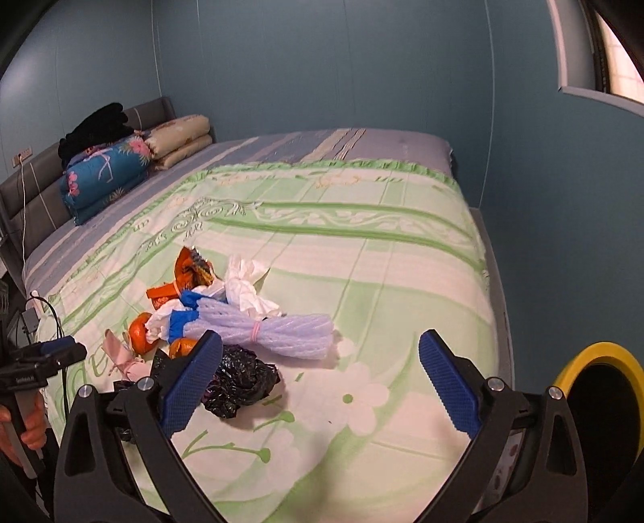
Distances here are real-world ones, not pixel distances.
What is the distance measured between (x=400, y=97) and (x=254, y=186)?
1142 mm

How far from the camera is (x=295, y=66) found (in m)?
1.243

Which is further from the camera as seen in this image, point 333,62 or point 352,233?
point 333,62

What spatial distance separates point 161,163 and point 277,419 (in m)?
1.775

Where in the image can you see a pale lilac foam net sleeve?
(274, 332)

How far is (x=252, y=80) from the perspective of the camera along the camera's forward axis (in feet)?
4.544

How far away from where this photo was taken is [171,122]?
144.7 cm

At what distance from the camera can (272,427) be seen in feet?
0.602

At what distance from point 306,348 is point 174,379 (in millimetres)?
163

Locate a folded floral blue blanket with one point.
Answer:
(105, 177)

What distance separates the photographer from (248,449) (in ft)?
0.548

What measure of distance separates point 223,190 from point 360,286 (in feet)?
1.829

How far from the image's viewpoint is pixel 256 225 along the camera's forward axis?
480mm

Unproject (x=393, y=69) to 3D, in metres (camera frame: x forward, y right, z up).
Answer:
(1.078, 0.418, 1.122)

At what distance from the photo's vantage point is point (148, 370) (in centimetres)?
22.4

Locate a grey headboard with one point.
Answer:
[36, 181]

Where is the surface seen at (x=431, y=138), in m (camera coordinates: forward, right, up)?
(1.118, 0.589, 0.660)

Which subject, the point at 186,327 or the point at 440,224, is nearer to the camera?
the point at 186,327

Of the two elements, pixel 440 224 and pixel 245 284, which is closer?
pixel 245 284

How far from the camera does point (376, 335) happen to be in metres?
0.244
